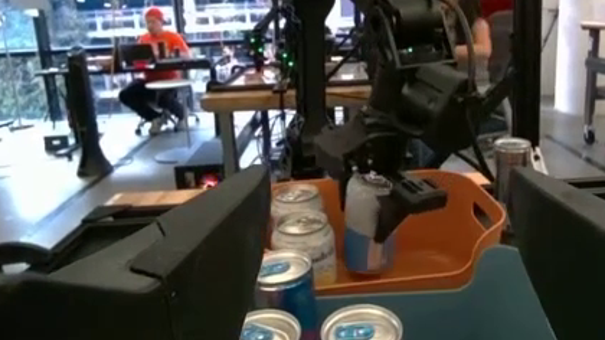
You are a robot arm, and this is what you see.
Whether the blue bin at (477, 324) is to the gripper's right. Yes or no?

yes

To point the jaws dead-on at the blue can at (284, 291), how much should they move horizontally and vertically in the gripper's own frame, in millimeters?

left 61 millimeters, down 202 millimeters

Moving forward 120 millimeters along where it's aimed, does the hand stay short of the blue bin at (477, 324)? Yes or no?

yes

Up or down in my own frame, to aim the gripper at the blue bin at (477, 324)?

down

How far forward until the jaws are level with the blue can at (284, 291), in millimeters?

approximately 195 millimeters

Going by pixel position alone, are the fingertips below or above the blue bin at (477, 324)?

above

